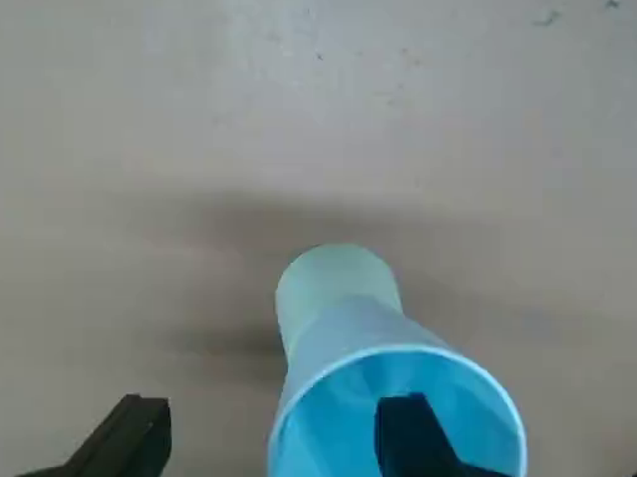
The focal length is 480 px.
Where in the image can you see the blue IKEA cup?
(340, 452)

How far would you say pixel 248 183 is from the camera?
28.0 cm

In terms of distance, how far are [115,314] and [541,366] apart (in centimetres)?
27.4

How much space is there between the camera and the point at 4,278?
11.23 inches

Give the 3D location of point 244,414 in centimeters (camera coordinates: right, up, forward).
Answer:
(-4.8, -11.6, 31.2)

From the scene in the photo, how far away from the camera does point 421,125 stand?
277 mm

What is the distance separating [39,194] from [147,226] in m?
0.064

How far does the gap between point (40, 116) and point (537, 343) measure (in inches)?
12.94

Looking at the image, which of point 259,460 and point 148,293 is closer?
point 148,293

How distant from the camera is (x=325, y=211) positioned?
0.935 ft

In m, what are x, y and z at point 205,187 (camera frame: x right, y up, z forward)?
(-0.066, 0.029, 0.279)

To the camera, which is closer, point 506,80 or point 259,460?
point 506,80

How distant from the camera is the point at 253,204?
11.11 inches

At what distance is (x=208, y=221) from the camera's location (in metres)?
0.283

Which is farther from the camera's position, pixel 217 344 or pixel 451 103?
pixel 217 344

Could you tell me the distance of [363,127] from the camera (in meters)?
0.276

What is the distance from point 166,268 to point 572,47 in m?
0.264

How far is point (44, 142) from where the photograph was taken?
0.884ft
